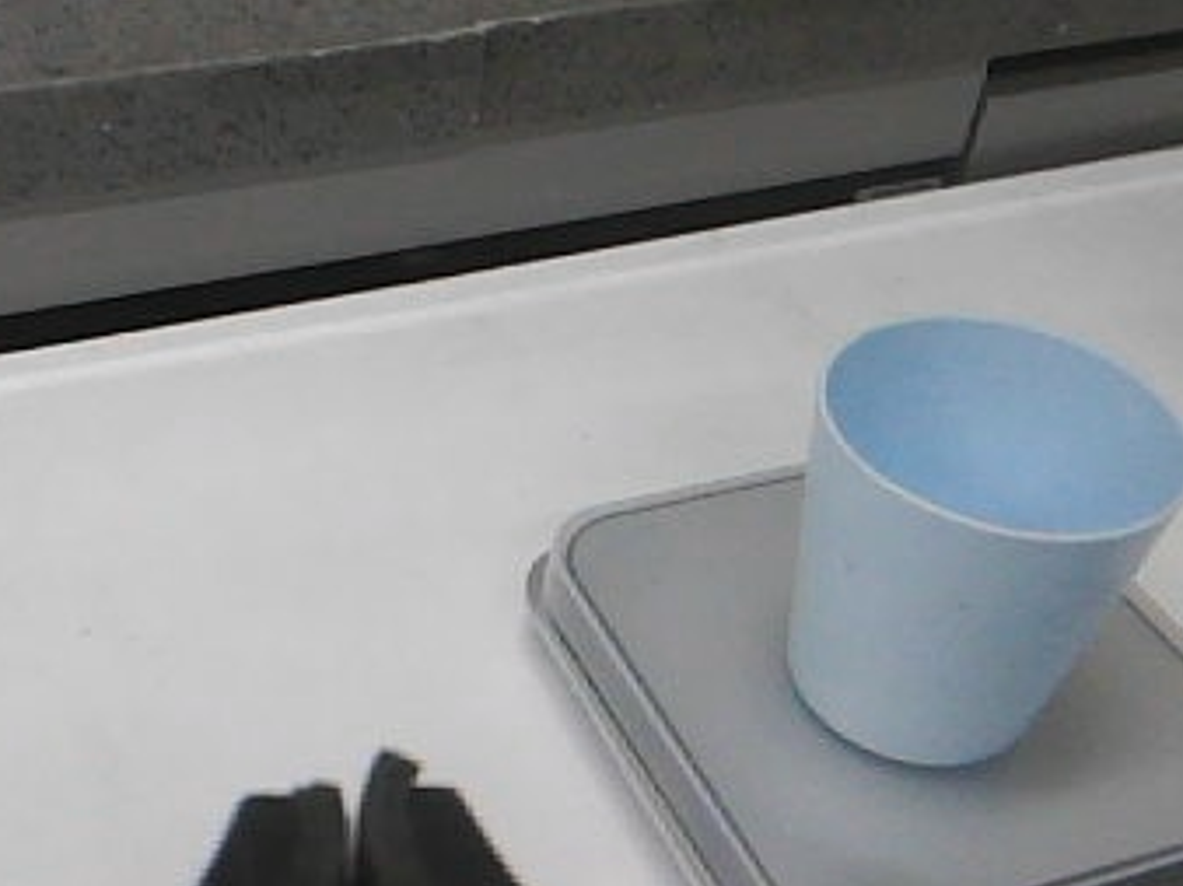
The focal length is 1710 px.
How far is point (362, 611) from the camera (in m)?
0.484
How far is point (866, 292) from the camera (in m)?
0.613
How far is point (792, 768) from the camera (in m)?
0.398
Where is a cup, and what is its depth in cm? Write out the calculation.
Pixel: (999, 478)
Edge pixels: (948, 766), (1022, 327)
Apparent size = √((1022 - 948)² + (766 - 327)²) = 445 px
Real size ≈ 10.1 cm
Distance = focal length × real size / apparent size = 1710 × 10.1 / 445 = 38.8 cm
